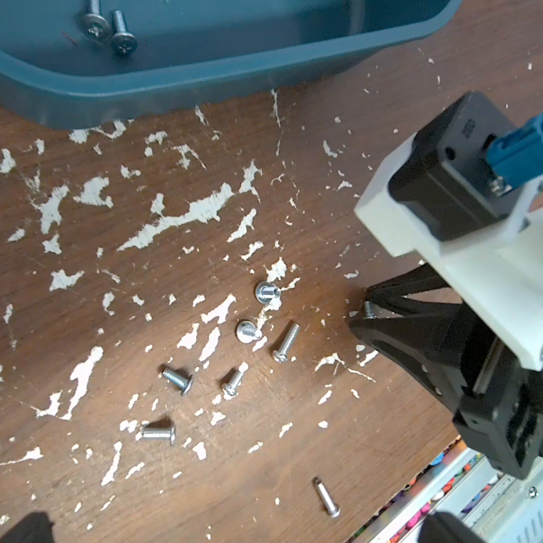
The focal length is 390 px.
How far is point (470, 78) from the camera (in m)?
0.29
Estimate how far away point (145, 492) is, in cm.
19.7
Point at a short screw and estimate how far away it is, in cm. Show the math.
Pixel: (321, 488)
Endpoints: (313, 479), (337, 516)
Apparent size = √((337 − 313)² + (516 − 479)²) = 44 px
True size ≈ 2.9 cm
Depth = focal length × true size ÷ apparent size = 390 × 2.9 ÷ 44 = 25.7 cm
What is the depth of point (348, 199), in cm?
24.3
